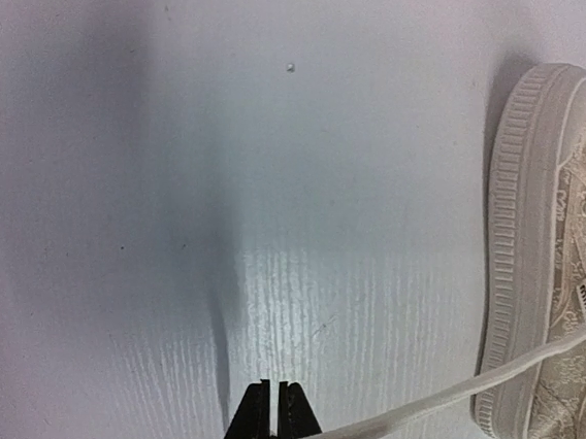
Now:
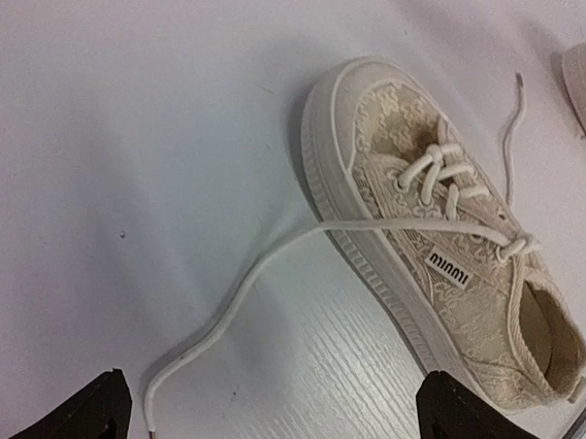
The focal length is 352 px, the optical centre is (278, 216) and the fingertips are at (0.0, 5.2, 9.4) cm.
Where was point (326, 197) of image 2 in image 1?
[518, 171]
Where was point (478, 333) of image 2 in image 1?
[570, 370]
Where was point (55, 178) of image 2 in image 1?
out of view
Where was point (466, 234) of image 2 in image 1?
out of view
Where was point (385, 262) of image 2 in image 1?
[538, 264]
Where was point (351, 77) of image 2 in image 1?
out of view
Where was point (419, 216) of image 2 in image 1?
[585, 245]
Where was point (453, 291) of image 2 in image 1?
[576, 325]
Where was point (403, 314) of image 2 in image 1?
[507, 311]
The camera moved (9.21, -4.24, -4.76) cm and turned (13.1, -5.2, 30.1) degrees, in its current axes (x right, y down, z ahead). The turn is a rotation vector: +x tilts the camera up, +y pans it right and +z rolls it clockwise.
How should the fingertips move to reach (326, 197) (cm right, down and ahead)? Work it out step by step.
In image 1: (518, 171)
Lens distortion: too large to triangulate
Estimated depth ≈ 20.0 cm
Right of the camera = (x - centre x) × depth / focal length = (326 - 278) × 20.0 / 352 = 2.7 cm
Down from the camera = (y - centre y) × depth / focal length = (197 - 216) × 20.0 / 352 = -1.1 cm
Offset = (right, down, depth) - fingertips = (2.7, -1.1, 20.0) - (0.0, 5.2, 9.4) = (2.7, -6.3, 10.6) cm
Between the fingers? no
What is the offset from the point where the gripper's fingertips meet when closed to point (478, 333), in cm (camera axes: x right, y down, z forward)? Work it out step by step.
In image 1: (570, 370)
Lens distortion: too large to triangulate
Estimated depth ≈ 14.8 cm
Right of the camera ≈ 9.9 cm
Down from the camera ≈ 5.8 cm
Offset = (right, down, depth) - fingertips = (9.9, 5.8, 14.8) - (0.0, 5.2, 9.4) = (9.9, 0.6, 5.4) cm
Between the fingers? no
